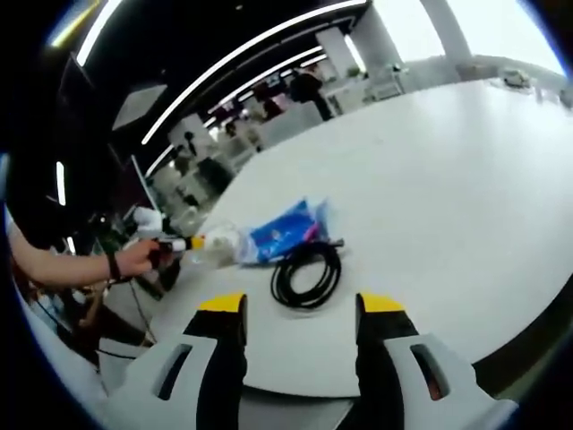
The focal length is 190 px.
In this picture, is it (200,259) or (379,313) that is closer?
(379,313)

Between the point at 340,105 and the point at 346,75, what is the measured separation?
876 millimetres

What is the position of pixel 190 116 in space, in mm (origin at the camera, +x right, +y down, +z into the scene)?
(-2488, -2189, 3545)

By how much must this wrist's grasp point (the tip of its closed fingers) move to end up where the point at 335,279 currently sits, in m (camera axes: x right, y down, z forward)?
(0.039, 0.035, 0.106)

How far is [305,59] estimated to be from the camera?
3.44 metres

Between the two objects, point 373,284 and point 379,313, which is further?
point 373,284

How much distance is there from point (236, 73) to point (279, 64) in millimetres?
993

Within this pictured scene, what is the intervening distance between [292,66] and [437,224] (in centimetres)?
461.9

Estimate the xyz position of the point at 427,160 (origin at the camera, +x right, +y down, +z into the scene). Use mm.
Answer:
(290, -109, 340)

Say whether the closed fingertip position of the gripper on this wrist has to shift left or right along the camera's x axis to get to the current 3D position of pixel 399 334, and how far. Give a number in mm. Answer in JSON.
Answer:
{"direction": "right", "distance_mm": 32}

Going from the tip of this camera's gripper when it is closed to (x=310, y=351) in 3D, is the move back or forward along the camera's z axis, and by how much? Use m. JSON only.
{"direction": "forward", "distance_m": 0.053}

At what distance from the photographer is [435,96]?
0.63 metres

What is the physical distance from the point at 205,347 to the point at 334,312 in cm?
19.4

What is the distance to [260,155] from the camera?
110.7 cm

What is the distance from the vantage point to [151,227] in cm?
33.8

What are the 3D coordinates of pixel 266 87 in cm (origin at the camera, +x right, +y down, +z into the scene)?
(-54.6, -219.6, 287.7)

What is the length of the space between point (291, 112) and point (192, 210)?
140.9 cm

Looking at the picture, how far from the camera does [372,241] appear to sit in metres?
0.27

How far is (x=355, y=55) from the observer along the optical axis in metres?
3.53

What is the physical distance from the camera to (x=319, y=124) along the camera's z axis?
1128 millimetres

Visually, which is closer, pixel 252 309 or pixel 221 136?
pixel 252 309

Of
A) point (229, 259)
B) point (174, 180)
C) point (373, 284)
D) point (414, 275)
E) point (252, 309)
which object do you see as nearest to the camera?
point (414, 275)

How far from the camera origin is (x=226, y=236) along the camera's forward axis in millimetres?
389

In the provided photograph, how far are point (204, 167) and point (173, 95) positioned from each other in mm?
1951

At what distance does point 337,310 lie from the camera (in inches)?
8.33

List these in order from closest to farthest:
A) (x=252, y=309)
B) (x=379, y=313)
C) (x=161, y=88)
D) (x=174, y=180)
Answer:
(x=379, y=313)
(x=252, y=309)
(x=161, y=88)
(x=174, y=180)

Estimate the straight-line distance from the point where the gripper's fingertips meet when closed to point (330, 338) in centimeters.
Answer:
11.6
